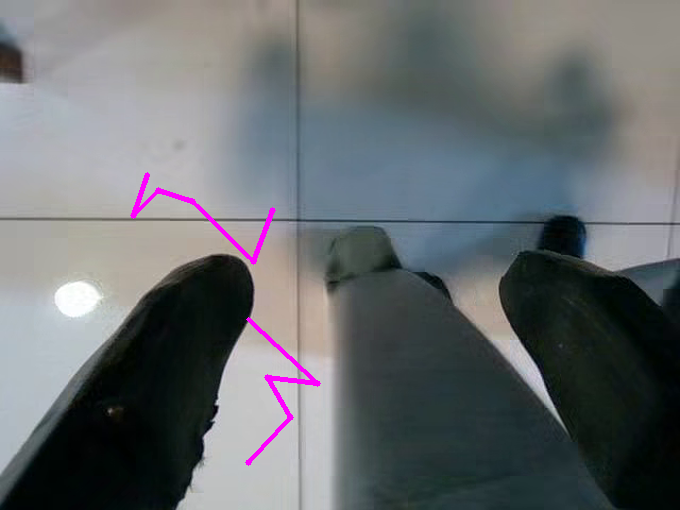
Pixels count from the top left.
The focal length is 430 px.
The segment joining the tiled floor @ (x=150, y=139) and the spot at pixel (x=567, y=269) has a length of 0.58m.
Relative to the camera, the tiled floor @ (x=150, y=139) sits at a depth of 0.55m.
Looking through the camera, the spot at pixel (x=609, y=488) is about 0.07m away.
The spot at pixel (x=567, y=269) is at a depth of 0.08m.
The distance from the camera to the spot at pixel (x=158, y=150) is 0.56m.
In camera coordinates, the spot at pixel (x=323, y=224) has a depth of 0.58m.
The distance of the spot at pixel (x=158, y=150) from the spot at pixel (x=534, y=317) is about 0.57m.
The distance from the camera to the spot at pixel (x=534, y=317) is 0.09m.
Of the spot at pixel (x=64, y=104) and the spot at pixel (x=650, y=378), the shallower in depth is the spot at pixel (x=650, y=378).
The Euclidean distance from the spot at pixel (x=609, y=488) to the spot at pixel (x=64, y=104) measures 0.66m.
